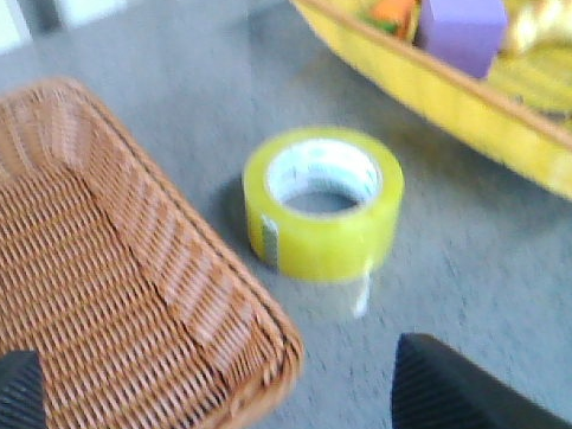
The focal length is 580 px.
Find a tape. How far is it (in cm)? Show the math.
Location: (335, 245)
Edge pixels: (245, 190), (397, 217)
Size in the image = √((397 - 245)² + (217 - 190)²) = 154 px
True size ≈ 10.5 cm
Distance from the camera = focal length · true size / size in the image = 580 · 10.5 / 154 = 39.5 cm
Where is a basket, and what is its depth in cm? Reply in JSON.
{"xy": [17, 226], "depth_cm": 44.6}
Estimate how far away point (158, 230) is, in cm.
38.7
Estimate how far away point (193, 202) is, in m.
0.470
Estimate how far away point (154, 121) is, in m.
0.548
